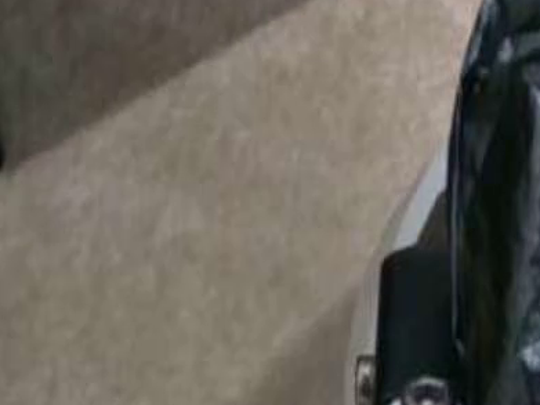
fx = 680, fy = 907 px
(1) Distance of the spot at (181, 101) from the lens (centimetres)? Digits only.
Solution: 48.1
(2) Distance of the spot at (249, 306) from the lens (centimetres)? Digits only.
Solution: 44.2
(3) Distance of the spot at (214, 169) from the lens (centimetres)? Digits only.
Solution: 46.9
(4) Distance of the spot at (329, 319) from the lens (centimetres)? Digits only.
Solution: 44.5
